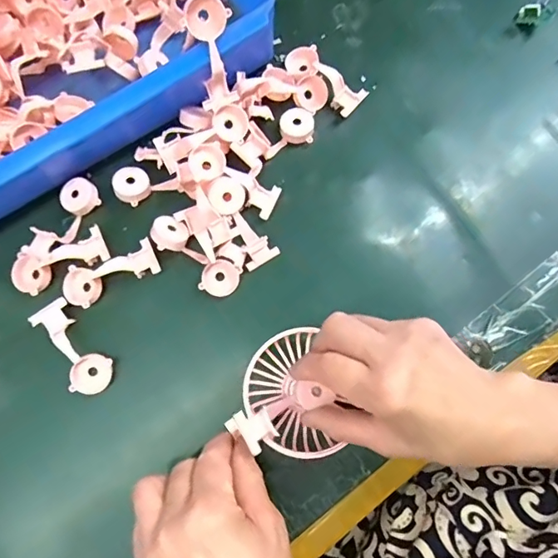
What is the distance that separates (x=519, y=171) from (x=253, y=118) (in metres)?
0.228

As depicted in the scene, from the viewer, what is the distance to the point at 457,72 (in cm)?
41.5

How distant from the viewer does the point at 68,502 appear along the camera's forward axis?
349 millimetres

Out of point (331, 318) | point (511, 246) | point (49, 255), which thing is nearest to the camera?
point (331, 318)

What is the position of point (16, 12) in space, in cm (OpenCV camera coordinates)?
(-21.1, -21.3, 38.4)

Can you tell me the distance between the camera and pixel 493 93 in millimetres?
415

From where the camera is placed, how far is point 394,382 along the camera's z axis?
27.1 centimetres

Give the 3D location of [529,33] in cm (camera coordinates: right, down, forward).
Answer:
(22.5, -22.1, 43.3)

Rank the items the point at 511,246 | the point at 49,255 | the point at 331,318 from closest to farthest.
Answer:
1. the point at 331,318
2. the point at 49,255
3. the point at 511,246

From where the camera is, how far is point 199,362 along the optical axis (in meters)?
0.377

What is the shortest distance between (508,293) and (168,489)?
29.7cm

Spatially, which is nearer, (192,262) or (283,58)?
(192,262)

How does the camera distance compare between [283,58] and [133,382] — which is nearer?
[133,382]

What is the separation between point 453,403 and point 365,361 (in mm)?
54

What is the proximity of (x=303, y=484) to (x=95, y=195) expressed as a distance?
0.277 m

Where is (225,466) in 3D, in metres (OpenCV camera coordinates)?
(-0.033, 0.116, 0.298)

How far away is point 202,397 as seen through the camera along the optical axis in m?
0.373

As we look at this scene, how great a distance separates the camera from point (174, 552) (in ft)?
0.861

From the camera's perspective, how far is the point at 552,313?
1.268 ft

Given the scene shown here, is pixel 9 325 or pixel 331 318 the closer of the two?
pixel 331 318

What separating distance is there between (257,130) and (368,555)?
1.109 feet

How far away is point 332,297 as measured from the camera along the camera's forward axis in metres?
0.392

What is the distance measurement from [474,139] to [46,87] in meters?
0.367
